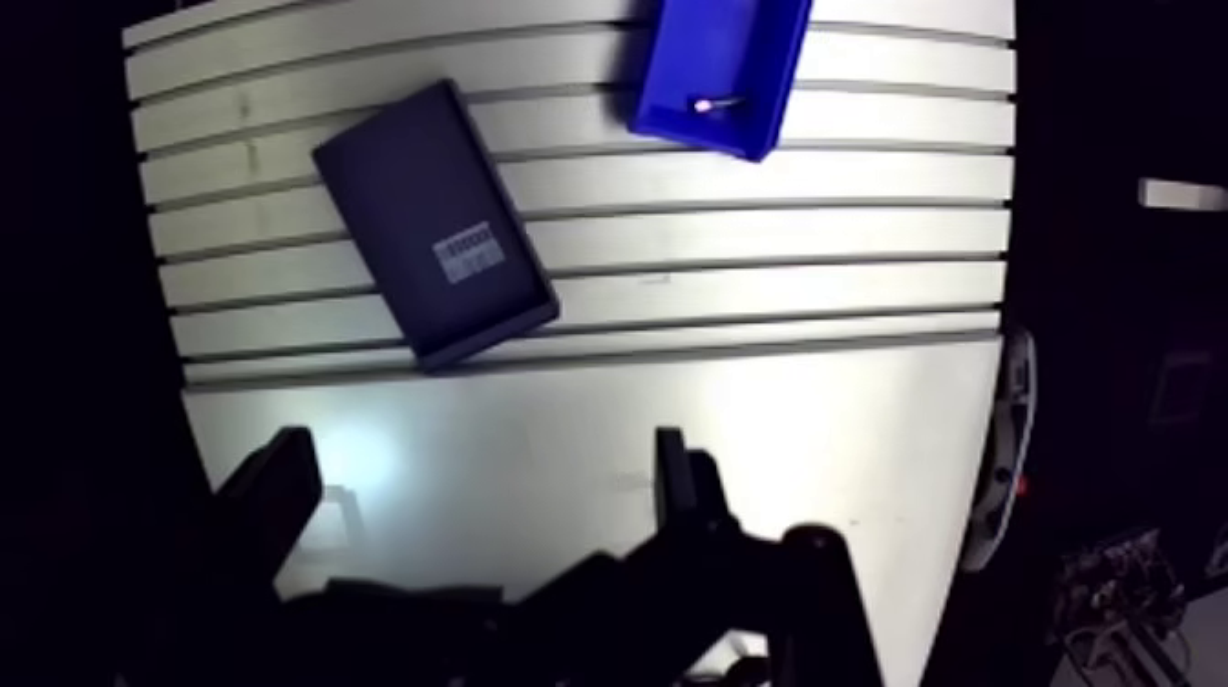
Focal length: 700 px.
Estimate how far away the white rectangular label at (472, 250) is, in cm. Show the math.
Real span ≈ 5.0 cm
Edges: (441, 266), (495, 239)
Span in pixels = √((495 − 441)² + (266 − 239)²) = 60 px
Depth = focal length × real span / span in pixels = 700 × 5.0 / 60 = 58.3 cm
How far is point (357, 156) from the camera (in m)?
0.523
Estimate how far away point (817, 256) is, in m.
0.581
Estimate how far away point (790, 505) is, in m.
0.651
